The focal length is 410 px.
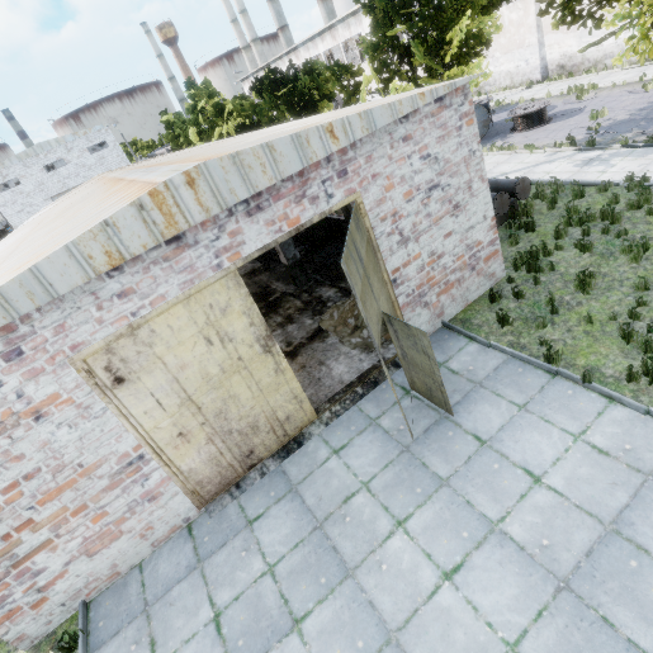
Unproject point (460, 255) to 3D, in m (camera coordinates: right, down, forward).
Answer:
(3.28, -1.76, 9.73)

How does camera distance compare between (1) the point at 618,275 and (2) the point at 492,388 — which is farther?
(1) the point at 618,275

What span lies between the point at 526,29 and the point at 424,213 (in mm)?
27074

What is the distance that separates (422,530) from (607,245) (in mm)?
8605

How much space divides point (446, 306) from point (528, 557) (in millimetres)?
5672

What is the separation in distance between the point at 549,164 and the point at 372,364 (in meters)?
12.2

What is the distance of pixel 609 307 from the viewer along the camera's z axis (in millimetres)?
8526

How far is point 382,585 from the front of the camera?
19.9 ft

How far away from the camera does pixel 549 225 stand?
1200 centimetres

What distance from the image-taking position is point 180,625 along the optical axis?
22.1 feet

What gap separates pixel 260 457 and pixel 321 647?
11.5 ft

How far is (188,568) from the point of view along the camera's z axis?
749 cm

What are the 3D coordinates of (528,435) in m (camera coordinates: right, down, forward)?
(3.41, 1.81, 6.98)

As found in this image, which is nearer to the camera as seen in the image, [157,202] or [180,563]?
[157,202]

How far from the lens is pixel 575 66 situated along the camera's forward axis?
24.9 metres

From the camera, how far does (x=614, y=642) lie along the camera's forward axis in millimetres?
4711

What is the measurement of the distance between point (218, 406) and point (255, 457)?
59.7 inches

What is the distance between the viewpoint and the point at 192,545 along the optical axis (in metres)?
7.84

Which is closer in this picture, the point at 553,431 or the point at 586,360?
the point at 553,431

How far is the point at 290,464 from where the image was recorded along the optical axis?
27.8 feet

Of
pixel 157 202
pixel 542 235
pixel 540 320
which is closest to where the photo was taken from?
pixel 157 202

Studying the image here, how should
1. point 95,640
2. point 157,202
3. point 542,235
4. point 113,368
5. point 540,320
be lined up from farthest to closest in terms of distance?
point 542,235, point 540,320, point 95,640, point 113,368, point 157,202

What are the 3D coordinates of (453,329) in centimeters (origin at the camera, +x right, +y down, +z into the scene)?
(306, 3, 977)
